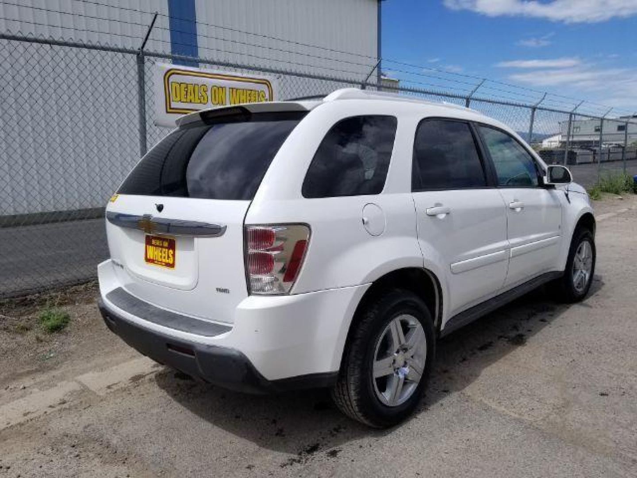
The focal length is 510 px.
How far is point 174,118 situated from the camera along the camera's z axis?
5.55 meters

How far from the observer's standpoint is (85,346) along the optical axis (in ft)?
13.0

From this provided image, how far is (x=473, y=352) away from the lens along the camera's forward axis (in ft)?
12.4

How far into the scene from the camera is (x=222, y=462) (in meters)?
2.50

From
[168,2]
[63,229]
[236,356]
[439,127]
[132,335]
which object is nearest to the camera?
[236,356]

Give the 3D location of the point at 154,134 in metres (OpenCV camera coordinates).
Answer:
(-3.53, -2.25, 10.90)

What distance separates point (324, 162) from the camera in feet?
8.08

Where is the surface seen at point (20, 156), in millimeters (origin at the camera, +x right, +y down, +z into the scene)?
(-5799, -1597, 9836)

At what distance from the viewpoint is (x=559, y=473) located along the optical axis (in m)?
2.36

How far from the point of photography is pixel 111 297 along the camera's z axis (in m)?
2.95

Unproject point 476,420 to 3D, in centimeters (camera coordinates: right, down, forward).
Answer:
(88, 101, 283)

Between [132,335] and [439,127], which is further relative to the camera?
[439,127]

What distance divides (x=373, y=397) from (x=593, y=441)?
3.80 feet

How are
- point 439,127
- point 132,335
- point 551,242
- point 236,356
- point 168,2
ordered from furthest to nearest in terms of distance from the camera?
point 168,2 → point 551,242 → point 439,127 → point 132,335 → point 236,356

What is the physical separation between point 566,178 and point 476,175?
1.30 metres

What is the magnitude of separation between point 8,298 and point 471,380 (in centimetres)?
417

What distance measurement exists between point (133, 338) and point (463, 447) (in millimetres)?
1808

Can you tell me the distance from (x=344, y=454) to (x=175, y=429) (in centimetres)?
96

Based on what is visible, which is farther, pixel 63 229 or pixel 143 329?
pixel 63 229

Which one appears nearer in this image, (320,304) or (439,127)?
(320,304)

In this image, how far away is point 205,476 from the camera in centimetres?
240

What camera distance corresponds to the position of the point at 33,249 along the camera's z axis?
735 centimetres

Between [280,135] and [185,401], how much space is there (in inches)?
69.0
